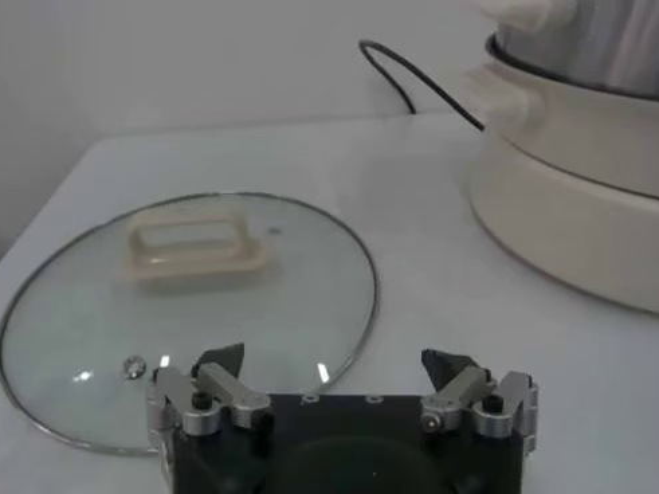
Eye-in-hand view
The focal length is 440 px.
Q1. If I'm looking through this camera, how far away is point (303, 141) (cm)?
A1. Roughly 57.1 centimetres

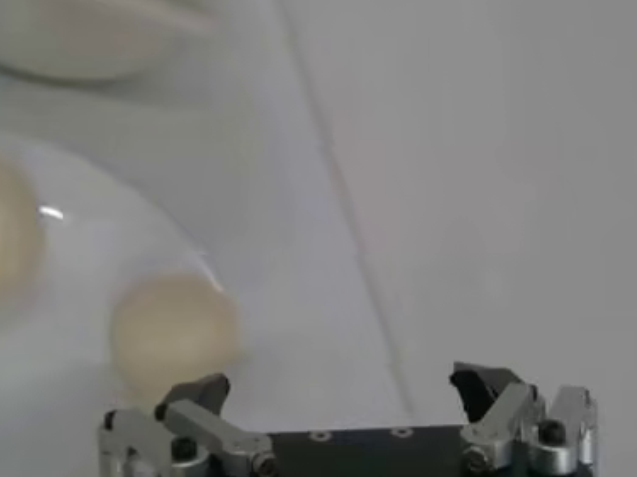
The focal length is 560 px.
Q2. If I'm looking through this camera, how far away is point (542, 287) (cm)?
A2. Roughly 48.1 centimetres

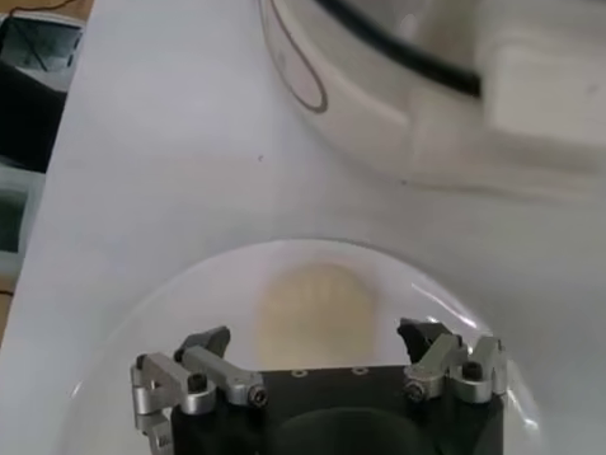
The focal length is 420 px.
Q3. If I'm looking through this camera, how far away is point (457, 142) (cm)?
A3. Roughly 18.2 centimetres

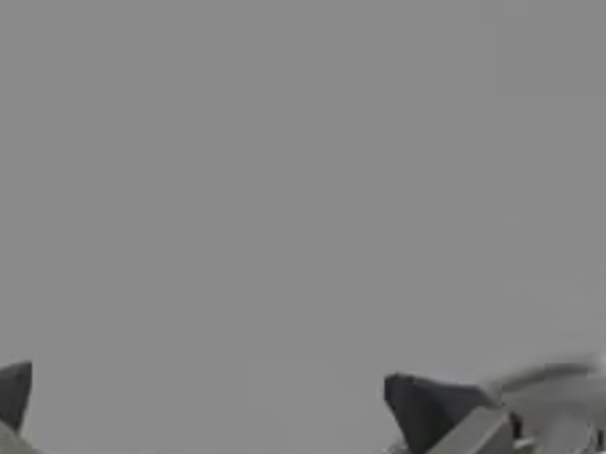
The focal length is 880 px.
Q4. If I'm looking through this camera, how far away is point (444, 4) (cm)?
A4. Roughly 56.0 centimetres

